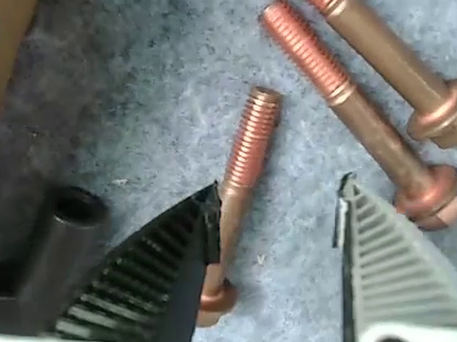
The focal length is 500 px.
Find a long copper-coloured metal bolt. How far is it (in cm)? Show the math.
Pixel: (426, 194)
Endpoints: (267, 31), (456, 219)
Apparent span = sqrt((456 - 267)**2 + (219 - 31)**2) = 267 px
Physical span ~ 7.1 cm
Depth = focal length * physical span / apparent span = 500 * 7.1 / 267 = 13.3 cm
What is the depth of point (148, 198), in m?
0.151
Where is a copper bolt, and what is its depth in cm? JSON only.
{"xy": [260, 114], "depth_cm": 13.4}
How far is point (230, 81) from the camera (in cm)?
13.6
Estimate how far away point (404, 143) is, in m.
0.134
